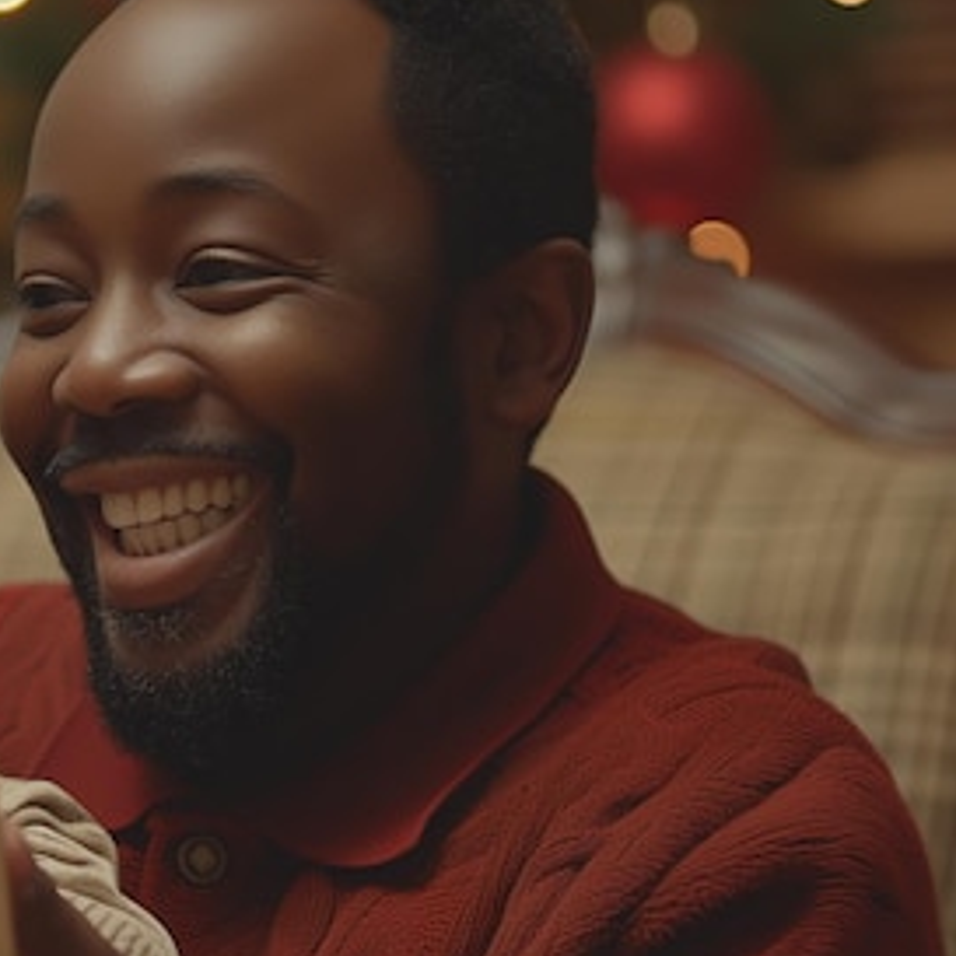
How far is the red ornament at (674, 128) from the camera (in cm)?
235.9
